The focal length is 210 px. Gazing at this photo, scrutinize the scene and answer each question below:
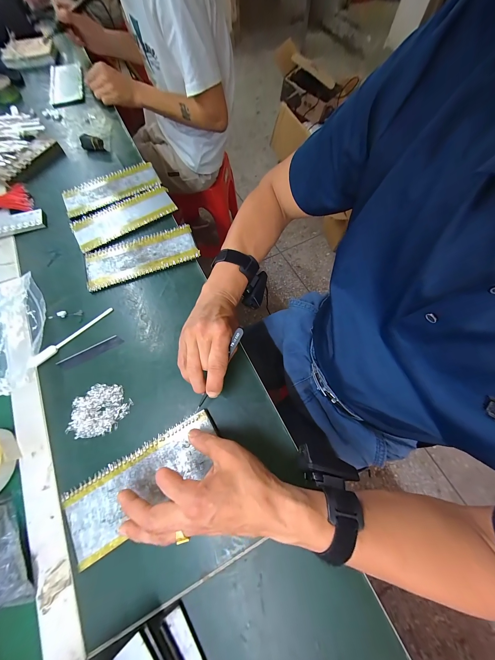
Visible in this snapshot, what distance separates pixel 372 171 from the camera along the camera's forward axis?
0.210 metres

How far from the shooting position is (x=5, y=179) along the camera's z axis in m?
0.442

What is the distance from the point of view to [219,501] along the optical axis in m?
0.202

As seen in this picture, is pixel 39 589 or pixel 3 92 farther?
pixel 3 92

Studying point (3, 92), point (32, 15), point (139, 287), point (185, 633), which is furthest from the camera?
point (32, 15)

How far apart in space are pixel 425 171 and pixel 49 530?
1.801 ft

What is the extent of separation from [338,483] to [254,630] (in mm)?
177

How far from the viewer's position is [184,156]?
2.380ft

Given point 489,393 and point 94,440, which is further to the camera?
point 94,440

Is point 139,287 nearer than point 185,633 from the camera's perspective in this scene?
No

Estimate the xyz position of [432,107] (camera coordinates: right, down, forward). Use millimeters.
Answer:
(139, -167, 161)

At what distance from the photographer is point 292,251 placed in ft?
4.260

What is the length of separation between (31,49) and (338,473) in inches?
46.52

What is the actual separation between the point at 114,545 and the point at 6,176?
0.691 metres

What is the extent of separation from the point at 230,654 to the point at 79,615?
0.167 m

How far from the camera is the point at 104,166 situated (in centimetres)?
49.2

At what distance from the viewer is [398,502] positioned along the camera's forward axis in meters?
0.230

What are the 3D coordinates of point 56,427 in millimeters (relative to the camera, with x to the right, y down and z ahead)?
(-270, 138, 304)

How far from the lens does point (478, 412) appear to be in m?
0.205

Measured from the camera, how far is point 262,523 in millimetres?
204

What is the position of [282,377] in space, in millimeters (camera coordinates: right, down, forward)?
(94, 130, 584)

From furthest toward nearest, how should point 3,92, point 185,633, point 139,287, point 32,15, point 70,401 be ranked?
point 32,15 > point 3,92 > point 139,287 > point 70,401 > point 185,633

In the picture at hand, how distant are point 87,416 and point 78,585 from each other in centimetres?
18.2
